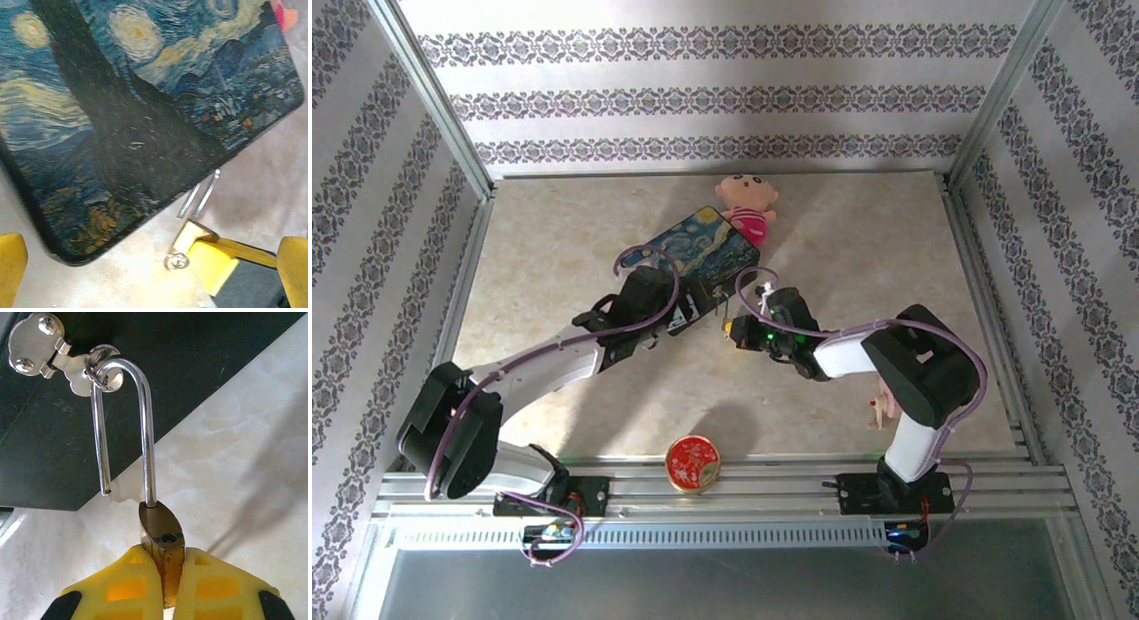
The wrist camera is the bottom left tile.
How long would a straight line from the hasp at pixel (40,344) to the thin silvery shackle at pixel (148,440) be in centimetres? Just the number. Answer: 4.5
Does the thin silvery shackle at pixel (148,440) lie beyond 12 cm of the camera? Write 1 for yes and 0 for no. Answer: 0
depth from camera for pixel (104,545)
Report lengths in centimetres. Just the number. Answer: 16.1
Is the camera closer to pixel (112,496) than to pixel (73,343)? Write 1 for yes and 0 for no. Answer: 0
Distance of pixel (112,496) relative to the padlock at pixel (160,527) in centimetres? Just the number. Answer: 8.4
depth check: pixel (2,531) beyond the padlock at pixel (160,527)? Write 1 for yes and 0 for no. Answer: 1
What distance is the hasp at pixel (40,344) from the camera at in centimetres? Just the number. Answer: 7.9
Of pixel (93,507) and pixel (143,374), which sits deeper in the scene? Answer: pixel (93,507)
